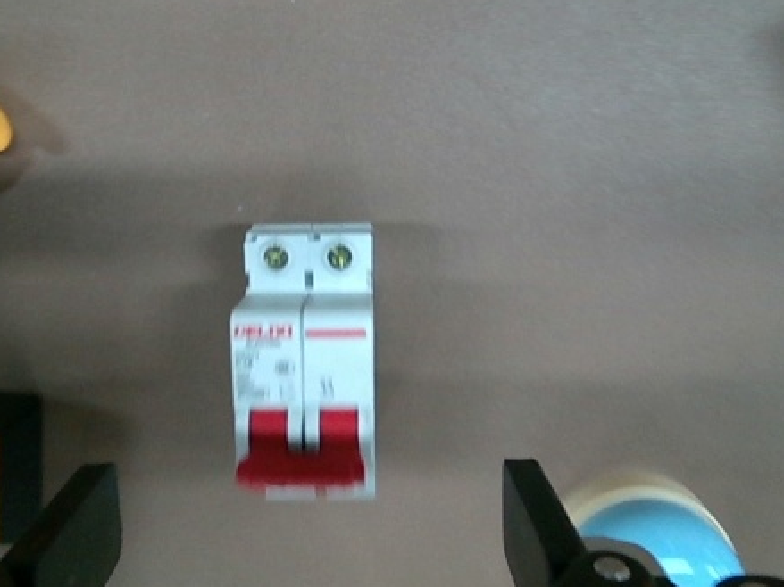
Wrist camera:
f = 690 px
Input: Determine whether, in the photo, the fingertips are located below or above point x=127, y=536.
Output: Above
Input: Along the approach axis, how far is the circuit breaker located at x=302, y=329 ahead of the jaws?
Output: Roughly 12 mm
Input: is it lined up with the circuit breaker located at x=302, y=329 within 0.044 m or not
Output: Yes
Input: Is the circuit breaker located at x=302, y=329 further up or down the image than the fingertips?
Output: Up
